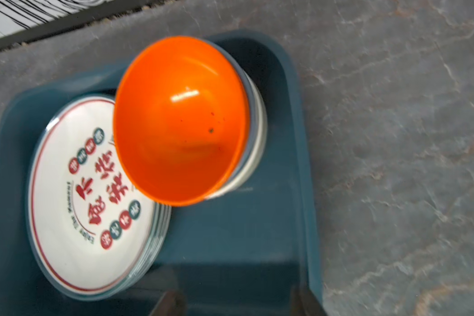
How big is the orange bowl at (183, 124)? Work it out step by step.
True size ≈ 11.1 cm
Edges: (182, 36), (182, 205)
Size in pixels = 205 - 36 = 169 px
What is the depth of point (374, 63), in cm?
27.0
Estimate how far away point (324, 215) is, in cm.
27.1
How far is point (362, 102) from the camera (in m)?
0.27
